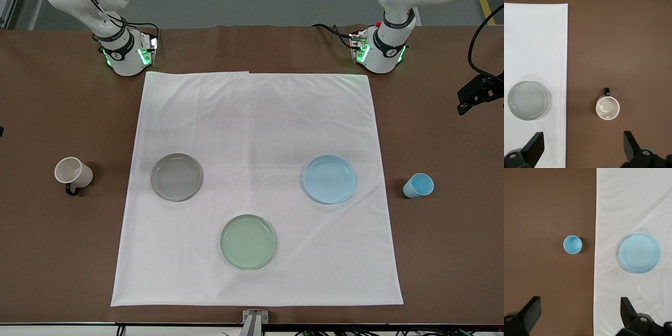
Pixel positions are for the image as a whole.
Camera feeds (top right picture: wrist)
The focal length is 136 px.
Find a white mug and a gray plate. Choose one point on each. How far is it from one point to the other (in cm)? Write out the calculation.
White mug: pixel (608, 107), depth ≈ 62.0 cm
Gray plate: pixel (527, 100), depth ≈ 62.5 cm
Offset across the image ≈ 37.4 cm
Depth offset = 62.5 - 62.0 = 0.5 cm
Distance = sqrt(offset across the image^2 + depth offset^2) = sqrt(37.4^2 + 0.5^2) = 37.4 cm
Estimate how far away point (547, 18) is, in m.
0.600
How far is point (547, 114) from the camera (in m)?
0.634
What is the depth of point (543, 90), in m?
0.620
